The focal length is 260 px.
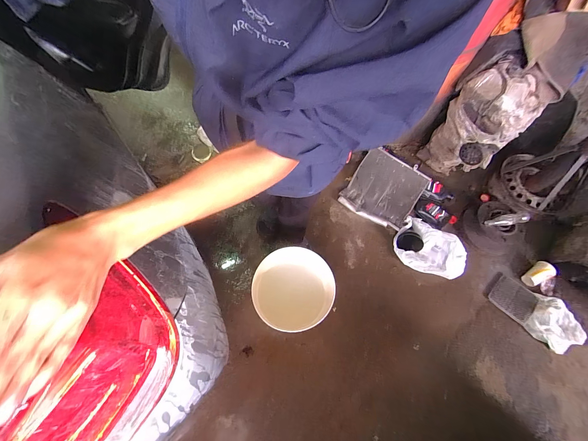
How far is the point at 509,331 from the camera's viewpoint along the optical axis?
1.187 m

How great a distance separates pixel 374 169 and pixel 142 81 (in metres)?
1.215

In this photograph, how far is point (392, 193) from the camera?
1418 millimetres

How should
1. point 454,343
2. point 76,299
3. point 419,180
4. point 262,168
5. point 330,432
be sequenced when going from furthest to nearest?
1. point 419,180
2. point 454,343
3. point 330,432
4. point 262,168
5. point 76,299

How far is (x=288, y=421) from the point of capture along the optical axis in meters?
1.030

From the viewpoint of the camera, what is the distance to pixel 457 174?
55.42 inches

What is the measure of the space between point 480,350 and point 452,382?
0.192 meters

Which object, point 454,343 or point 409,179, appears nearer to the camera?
point 454,343

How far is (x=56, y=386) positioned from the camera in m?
0.252

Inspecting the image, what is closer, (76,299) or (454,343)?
(76,299)

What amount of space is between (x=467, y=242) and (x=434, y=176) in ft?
1.365

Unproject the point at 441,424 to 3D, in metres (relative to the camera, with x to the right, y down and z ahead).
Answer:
(0.596, 0.822, 1.044)

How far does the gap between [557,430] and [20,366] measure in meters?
1.637

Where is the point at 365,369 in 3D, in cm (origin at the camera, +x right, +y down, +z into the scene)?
(31.2, 65.2, 112.9)

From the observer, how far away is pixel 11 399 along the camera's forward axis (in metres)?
0.217

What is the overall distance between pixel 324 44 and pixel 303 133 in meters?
0.087

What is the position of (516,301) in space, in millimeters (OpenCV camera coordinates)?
(1025, 375, 1192)

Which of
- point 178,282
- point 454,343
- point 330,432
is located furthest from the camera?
point 454,343

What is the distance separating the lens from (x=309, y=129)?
264mm

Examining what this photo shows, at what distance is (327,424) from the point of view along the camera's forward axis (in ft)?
3.423

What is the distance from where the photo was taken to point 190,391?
19.09 inches

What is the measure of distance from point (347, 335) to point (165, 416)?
0.896 meters

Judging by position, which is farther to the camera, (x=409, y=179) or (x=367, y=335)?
(x=409, y=179)
